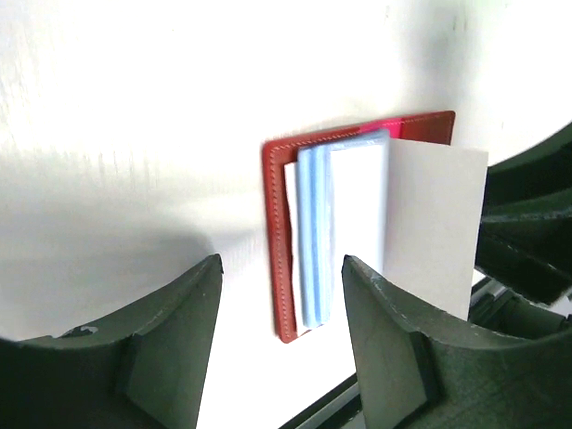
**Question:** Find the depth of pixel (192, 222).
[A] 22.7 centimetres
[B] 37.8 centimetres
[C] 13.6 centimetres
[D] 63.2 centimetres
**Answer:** C

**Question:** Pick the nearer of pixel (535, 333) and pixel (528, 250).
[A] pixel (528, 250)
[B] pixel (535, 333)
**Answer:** A

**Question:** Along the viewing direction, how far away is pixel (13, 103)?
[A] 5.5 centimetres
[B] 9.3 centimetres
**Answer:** B

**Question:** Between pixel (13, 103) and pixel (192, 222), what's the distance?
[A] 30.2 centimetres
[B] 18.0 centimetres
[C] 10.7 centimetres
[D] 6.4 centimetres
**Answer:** D

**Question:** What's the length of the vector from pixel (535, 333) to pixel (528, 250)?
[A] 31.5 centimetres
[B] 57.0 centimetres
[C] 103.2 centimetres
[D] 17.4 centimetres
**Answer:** A

